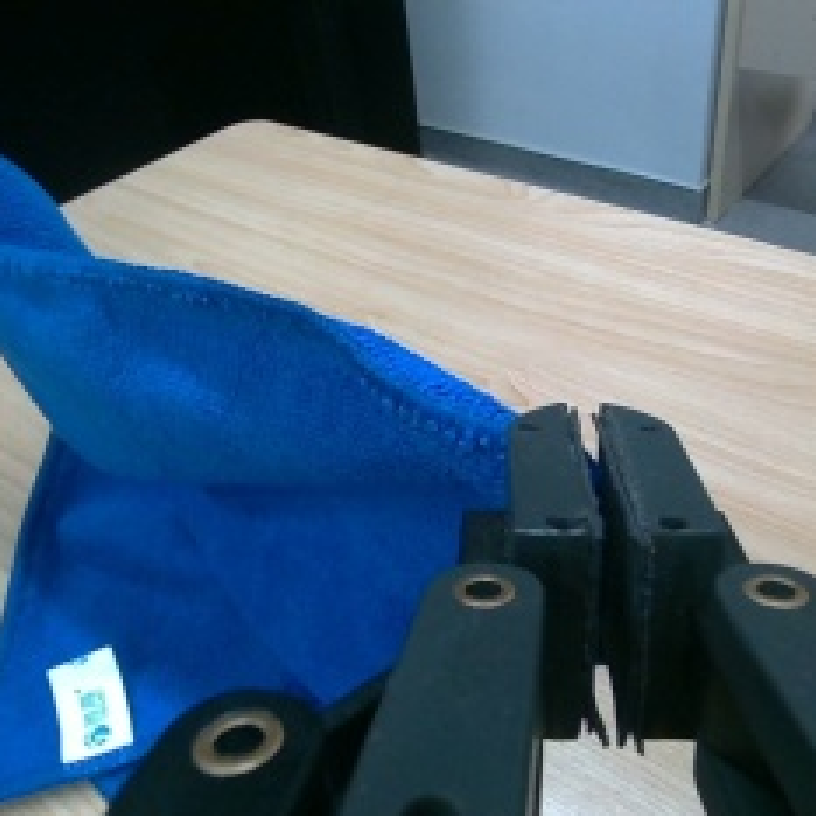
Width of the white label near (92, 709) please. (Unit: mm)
Something like 22 mm.

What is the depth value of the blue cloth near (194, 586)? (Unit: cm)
It's roughly 27.7 cm from the lens.

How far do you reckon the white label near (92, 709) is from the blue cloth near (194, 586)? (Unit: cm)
About 5.0 cm apart.

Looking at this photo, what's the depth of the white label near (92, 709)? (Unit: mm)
I'd say 253 mm.

